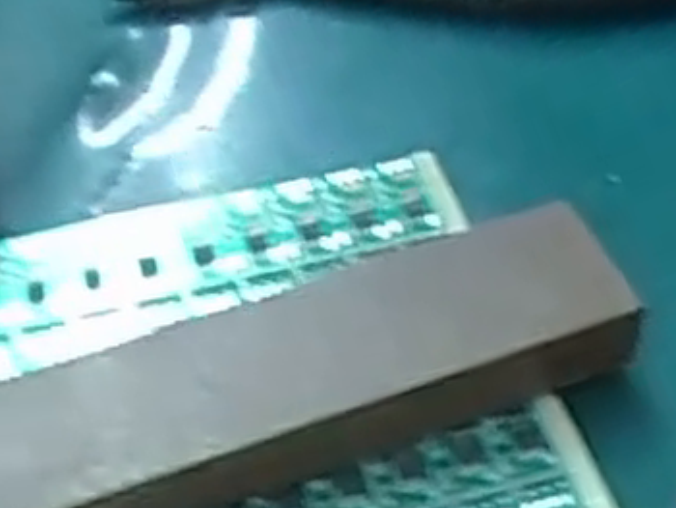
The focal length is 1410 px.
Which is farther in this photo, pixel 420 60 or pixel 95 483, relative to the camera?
pixel 420 60

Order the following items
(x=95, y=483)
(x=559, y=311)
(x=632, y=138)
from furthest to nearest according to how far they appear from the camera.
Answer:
(x=632, y=138) → (x=559, y=311) → (x=95, y=483)

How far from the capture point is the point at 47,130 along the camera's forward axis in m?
0.335

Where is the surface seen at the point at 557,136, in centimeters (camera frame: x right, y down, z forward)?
(5.2, -2.8, 33.5)

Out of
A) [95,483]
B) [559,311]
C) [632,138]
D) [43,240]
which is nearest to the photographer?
[95,483]

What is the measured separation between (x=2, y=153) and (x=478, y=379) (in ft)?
0.439

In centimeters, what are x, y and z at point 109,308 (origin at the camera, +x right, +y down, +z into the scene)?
(-4.8, 1.1, 29.2)

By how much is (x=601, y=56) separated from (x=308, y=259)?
10.1 centimetres

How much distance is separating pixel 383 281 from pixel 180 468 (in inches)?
2.18

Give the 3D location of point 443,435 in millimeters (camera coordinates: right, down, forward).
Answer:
(20, 35, 272)

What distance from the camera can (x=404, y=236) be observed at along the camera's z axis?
1.012 feet

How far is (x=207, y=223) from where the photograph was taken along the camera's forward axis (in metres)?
0.309

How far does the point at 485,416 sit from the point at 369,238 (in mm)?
53

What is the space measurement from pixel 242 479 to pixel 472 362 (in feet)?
0.155

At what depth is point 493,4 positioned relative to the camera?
35.7 centimetres

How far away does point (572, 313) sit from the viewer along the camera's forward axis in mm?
266

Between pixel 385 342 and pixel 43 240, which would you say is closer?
pixel 385 342

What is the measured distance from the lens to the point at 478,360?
0.855 feet

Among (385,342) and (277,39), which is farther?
(277,39)

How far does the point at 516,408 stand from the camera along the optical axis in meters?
0.275

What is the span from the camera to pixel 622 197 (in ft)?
1.054

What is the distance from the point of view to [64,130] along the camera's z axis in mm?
334

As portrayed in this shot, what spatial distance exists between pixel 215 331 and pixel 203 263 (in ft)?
0.125
